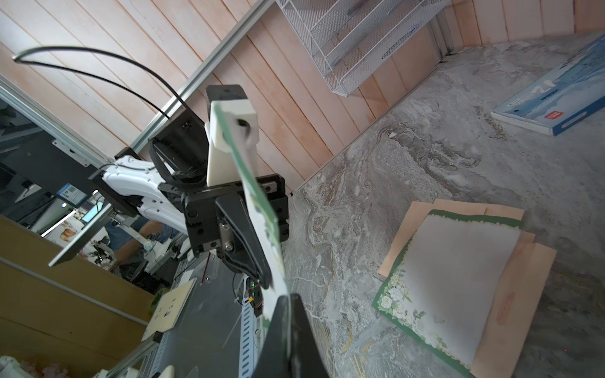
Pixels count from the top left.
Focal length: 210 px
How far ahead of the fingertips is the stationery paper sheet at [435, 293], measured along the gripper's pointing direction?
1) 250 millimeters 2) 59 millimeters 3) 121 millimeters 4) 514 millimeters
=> 3
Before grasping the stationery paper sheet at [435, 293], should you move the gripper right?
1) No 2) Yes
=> 2
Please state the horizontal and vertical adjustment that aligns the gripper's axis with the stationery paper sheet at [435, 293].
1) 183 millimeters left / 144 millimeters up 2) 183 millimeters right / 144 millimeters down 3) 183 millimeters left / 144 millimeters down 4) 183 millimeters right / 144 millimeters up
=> 2
